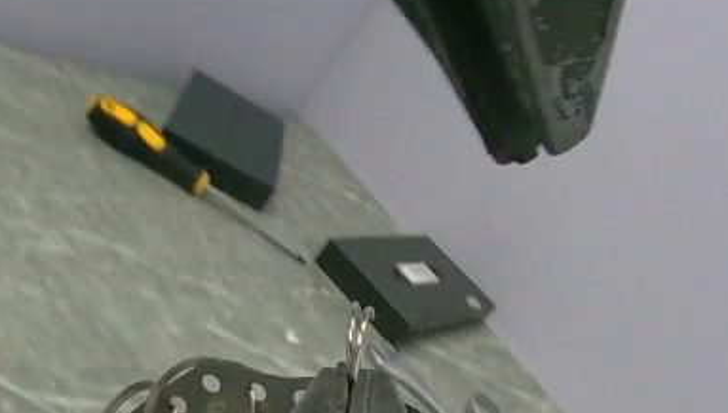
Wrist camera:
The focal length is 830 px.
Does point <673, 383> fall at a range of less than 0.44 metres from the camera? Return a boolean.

false

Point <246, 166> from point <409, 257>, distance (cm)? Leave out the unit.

16.2

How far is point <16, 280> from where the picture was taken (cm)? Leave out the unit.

45.2

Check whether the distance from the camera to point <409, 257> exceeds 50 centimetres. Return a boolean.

true

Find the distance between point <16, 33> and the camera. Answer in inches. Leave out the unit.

27.1

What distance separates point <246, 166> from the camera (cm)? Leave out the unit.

68.0

